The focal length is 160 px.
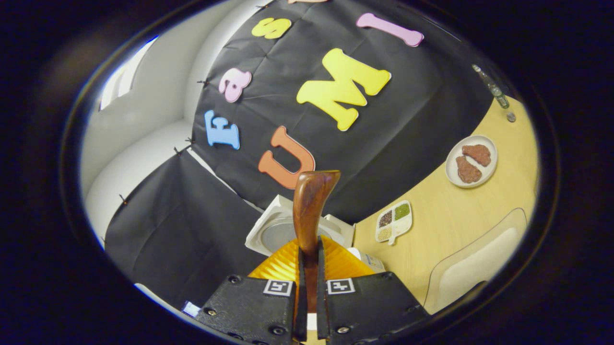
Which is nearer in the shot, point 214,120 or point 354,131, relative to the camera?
point 354,131

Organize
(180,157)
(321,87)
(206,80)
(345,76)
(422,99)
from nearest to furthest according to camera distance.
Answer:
(422,99) < (345,76) < (321,87) < (206,80) < (180,157)

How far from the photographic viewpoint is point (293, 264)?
0.089 m

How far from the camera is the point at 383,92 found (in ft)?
1.571

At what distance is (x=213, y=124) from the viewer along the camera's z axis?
2.559 ft

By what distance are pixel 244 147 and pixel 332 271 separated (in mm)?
828

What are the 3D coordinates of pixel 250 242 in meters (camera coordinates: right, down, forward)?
(-0.172, 0.224, 0.391)

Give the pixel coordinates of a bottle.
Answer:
(494, 88)

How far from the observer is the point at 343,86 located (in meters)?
0.532

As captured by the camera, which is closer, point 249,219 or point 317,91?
point 317,91

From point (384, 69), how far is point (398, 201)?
25.21 inches

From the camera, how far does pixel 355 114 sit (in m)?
0.578

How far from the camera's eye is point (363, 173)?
667 mm

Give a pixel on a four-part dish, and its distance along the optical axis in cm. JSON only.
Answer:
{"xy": [394, 220], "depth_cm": 48.8}

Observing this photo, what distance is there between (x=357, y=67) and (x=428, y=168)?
58.8 centimetres

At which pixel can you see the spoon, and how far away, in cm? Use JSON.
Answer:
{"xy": [309, 206], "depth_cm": 10.0}

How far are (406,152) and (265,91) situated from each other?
2.416 ft

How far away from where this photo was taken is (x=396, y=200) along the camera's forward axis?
593 millimetres

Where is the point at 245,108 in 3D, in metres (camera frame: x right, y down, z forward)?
(-0.332, -0.405, 0.692)

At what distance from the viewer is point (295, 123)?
67.0 centimetres
